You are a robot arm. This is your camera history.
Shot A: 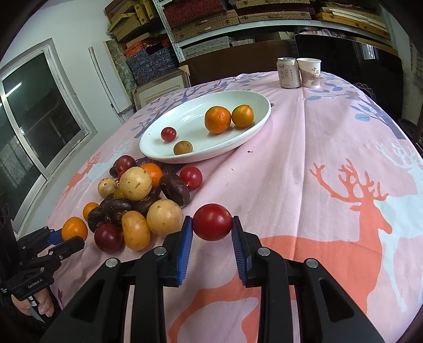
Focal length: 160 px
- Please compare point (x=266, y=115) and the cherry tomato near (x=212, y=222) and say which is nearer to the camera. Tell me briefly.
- The cherry tomato near (x=212, y=222).
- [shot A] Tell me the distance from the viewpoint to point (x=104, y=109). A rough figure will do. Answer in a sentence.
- Its depth is about 46 inches.
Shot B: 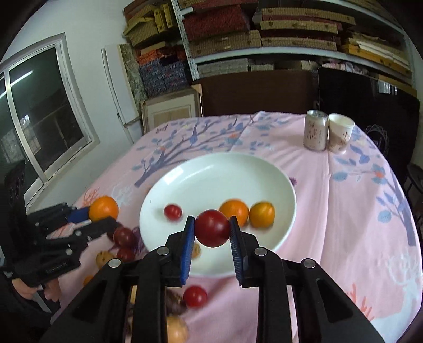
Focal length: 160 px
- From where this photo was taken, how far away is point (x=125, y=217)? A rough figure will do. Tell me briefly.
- Close to 12 inches.
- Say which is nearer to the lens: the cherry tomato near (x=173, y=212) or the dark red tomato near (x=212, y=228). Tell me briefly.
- Looks like the dark red tomato.
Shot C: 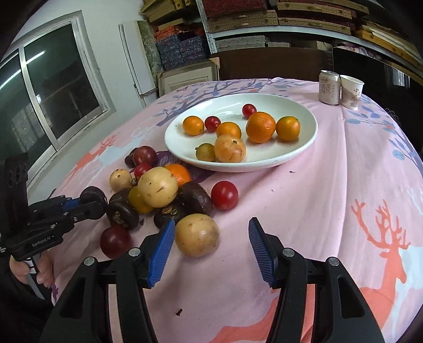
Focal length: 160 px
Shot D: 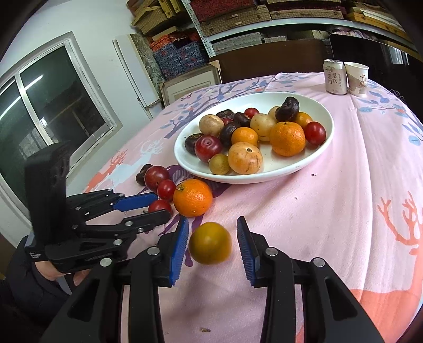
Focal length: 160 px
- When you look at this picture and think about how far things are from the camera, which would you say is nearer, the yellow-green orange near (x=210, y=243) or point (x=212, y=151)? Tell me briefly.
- Looks like the yellow-green orange near (x=210, y=243).
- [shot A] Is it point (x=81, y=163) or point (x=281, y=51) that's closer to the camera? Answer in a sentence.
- Point (x=281, y=51) is closest.
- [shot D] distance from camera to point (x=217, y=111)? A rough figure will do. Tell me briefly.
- Roughly 13 inches.
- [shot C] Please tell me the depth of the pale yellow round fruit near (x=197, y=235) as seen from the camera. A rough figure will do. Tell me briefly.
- Around 5 inches.
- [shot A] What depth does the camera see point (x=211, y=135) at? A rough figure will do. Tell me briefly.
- Somewhere near 11 inches.
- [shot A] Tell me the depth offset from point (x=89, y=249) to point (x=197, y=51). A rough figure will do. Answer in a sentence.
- Point (x=197, y=51) is 33 inches farther back.
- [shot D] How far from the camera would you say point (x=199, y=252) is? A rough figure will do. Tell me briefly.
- Roughly 4 inches from the viewpoint.
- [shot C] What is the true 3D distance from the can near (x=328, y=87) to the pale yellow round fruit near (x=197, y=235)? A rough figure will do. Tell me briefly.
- ~18 inches
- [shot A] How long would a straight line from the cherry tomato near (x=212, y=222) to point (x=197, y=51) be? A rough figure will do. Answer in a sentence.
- It comes to 56 inches.
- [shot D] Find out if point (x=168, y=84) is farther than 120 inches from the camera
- no
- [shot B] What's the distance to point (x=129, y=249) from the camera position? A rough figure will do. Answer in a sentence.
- It's 9 inches away.
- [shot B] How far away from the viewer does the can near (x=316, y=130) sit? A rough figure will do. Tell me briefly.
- Depth: 12 inches.
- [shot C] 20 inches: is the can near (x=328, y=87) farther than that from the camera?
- no
